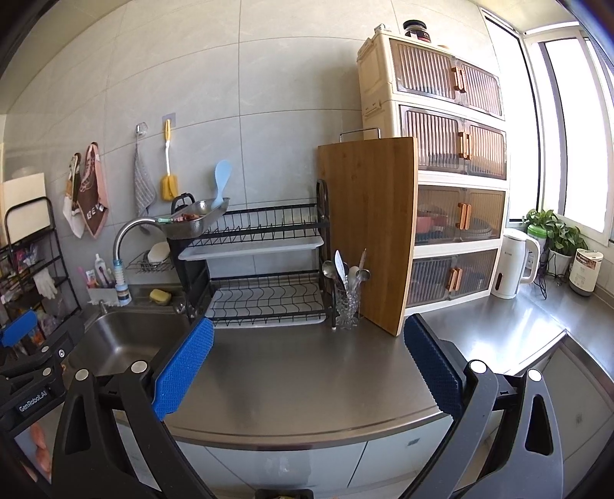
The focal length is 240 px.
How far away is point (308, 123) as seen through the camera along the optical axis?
26.43 inches

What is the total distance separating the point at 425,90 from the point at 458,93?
118 millimetres

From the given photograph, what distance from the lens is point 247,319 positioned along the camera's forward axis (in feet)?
2.077

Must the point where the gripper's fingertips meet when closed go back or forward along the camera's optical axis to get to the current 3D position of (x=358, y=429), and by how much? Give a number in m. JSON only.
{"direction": "forward", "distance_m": 0.212}

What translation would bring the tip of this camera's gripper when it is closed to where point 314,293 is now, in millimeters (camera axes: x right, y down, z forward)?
(23, 95, 622)

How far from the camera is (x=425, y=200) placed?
1.791ft

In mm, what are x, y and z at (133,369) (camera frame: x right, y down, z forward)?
(-62, 42, 60)

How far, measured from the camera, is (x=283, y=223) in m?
0.778

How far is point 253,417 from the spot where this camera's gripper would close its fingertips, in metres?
0.397

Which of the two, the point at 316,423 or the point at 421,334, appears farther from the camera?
the point at 316,423

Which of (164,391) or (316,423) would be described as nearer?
(164,391)

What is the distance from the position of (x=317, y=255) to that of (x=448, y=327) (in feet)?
1.634

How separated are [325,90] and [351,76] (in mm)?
110

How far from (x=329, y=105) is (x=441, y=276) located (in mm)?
639

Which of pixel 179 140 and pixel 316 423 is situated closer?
pixel 316 423

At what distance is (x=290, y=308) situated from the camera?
26.90 inches

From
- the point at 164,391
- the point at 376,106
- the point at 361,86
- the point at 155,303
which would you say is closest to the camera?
the point at 164,391

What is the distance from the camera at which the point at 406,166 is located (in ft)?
1.440

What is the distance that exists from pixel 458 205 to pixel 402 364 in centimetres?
44.8

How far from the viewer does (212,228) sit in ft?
2.499

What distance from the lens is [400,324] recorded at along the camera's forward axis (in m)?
0.564

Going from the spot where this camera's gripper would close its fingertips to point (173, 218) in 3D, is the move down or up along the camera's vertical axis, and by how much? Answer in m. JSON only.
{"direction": "up", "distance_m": 0.123}

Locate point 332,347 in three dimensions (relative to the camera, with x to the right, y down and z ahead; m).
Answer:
(0.067, 0.242, 0.571)

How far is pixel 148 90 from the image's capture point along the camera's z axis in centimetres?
55.9

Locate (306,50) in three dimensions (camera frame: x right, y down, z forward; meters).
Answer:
(0.000, -0.672, 0.573)

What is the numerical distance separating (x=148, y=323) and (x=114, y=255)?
1.225ft

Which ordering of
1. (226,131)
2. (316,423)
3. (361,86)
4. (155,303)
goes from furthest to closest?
(155,303)
(226,131)
(361,86)
(316,423)
